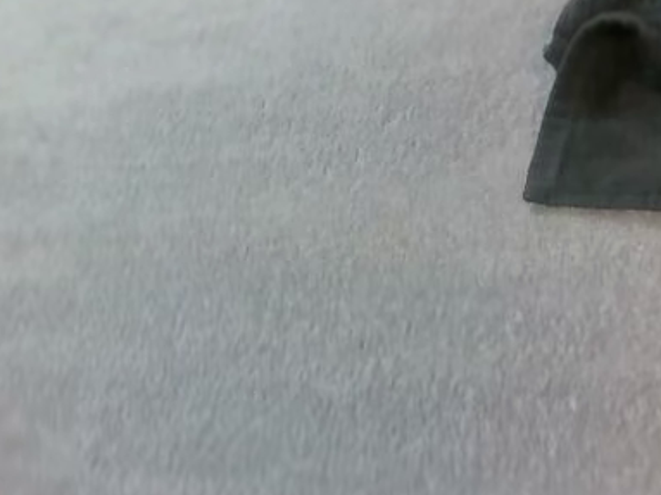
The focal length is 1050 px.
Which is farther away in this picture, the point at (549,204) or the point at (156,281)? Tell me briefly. The point at (156,281), by depth.
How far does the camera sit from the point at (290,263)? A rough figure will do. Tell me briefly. About 55 cm from the camera.
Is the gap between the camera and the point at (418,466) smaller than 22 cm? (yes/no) No.
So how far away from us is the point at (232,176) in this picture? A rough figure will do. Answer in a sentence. It's about 60 cm away.
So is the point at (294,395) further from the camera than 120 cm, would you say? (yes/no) No.
